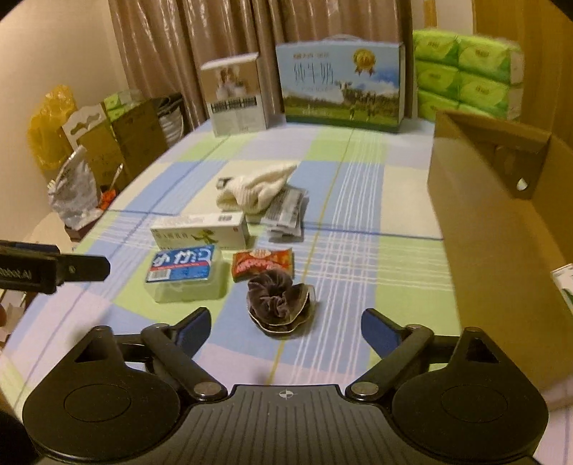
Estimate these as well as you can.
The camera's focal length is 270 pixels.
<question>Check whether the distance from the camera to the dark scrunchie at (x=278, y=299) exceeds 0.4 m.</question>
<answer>No.</answer>
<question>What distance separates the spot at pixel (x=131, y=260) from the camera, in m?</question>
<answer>0.338 m.</answer>
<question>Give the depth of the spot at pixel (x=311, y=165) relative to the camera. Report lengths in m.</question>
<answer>0.452 m.</answer>
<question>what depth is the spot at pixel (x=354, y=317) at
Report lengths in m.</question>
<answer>0.239 m.</answer>
